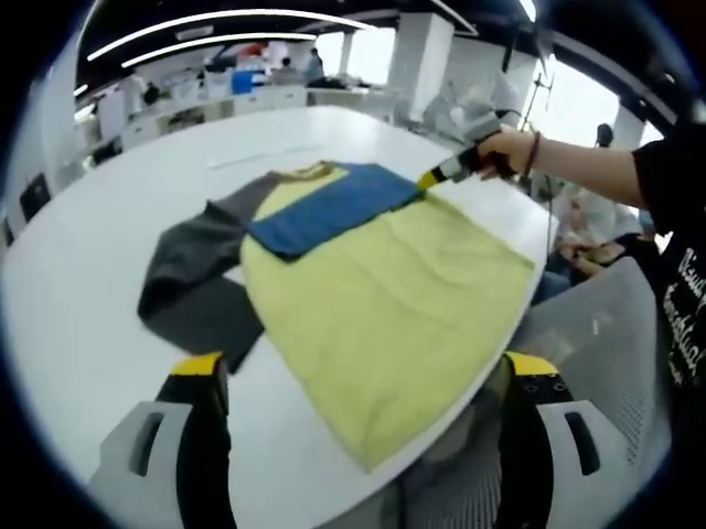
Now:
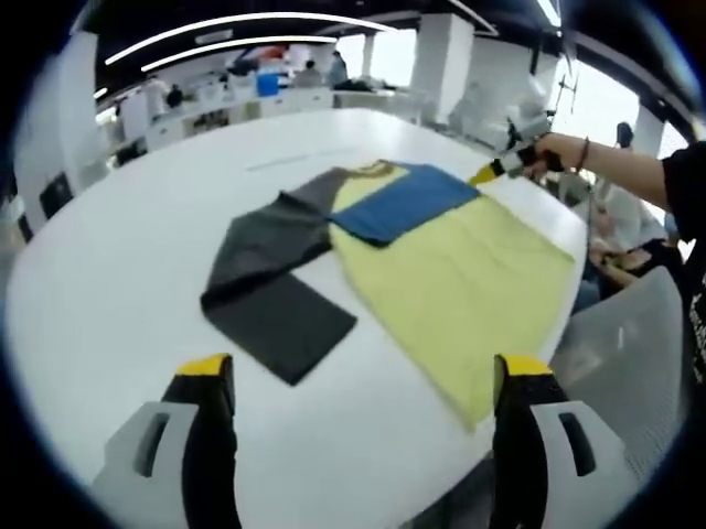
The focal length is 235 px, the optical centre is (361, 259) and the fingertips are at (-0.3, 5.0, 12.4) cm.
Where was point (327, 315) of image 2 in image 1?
[250, 319]
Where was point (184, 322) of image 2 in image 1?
[123, 328]
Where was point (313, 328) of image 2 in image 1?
[237, 331]
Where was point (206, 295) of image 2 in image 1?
[140, 304]
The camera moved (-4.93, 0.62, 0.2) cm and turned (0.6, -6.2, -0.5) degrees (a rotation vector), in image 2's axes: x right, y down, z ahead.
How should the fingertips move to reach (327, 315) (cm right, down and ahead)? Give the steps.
In image 1: (250, 319)
Lens distortion: too large to triangulate
Estimated depth: about 20.6 cm
Right of the camera: about -3.1 cm
Down from the camera: about 5.1 cm
Offset = (right, down, depth) - fingertips = (-3.1, 5.1, 20.6) - (-0.3, 5.0, 12.4) = (-2.8, 0.1, 8.2) cm
Between the fingers? no
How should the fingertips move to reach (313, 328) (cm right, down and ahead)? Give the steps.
In image 1: (237, 331)
Lens distortion: too large to triangulate
Estimated depth: about 19.5 cm
Right of the camera: about -4.2 cm
Down from the camera: about 6.1 cm
Offset = (right, down, depth) - fingertips = (-4.2, 6.1, 19.5) - (-0.3, 5.0, 12.4) = (-3.9, 1.1, 7.1) cm
Between the fingers? no
